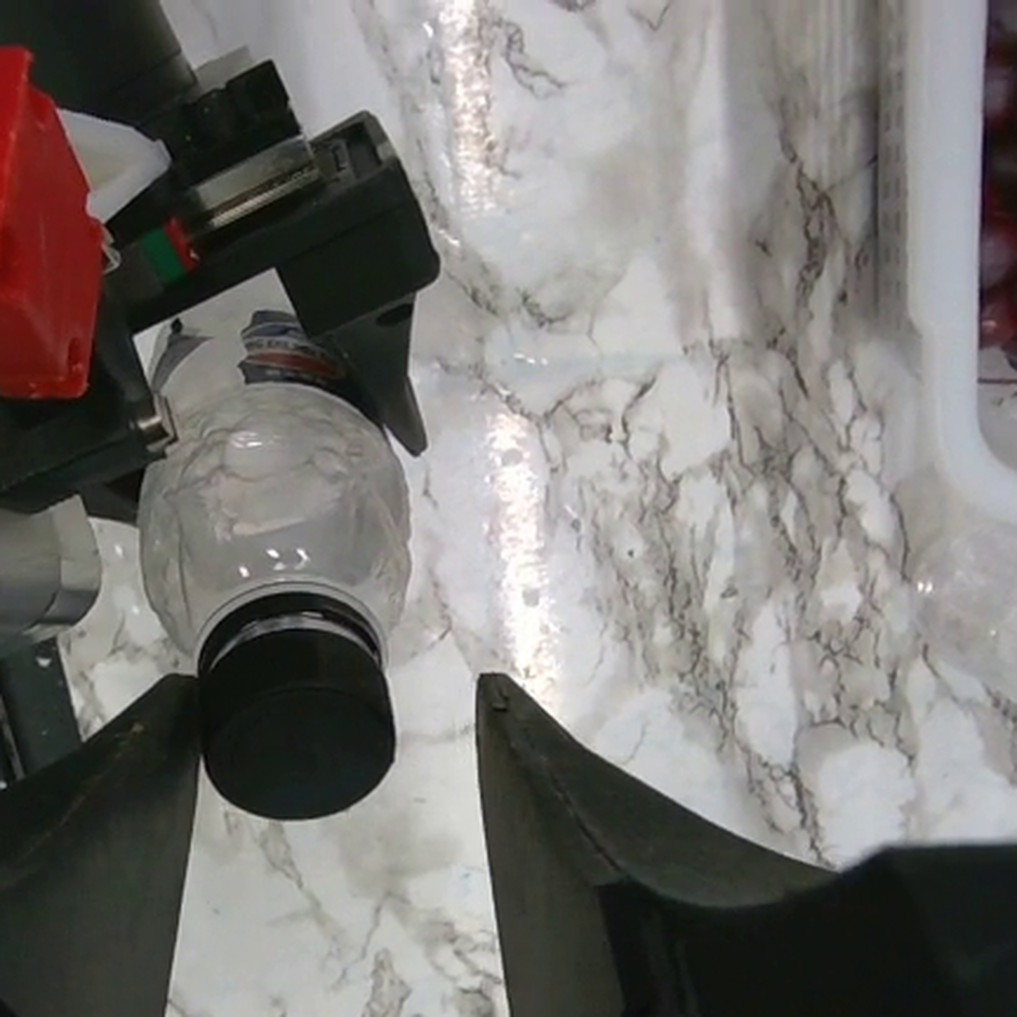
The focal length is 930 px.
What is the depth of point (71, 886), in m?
0.086
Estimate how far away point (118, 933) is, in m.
0.101
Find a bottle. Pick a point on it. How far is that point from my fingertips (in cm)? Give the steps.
Where the fingertips would meet: at (338, 692), depth ≈ 14.9 cm
Bottle: at (271, 512), depth ≈ 16.2 cm
Ahead = object depth - fingertip depth = 16.2 - 14.9 = 1.3 cm
Right of the fingertips ≈ -1.2 cm
Down from the fingertips ≈ -3.0 cm
Distance = sqrt(ahead^2 + right^2 + down^2) = sqrt(1.3^2 + (-1.2)^2 + (-3.0)^2) = 3.5 cm
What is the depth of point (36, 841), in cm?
8.2
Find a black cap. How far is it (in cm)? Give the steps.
Location: (300, 723)
Opposite edges: (291, 594), (303, 817)
Apparent size = sqrt((303 - 291)^2 + (817 - 594)^2) = 223 px
Physical size ≈ 3.5 cm
Distance = focal length * physical size / apparent size = 930 * 3.5 / 223 = 14.6 cm
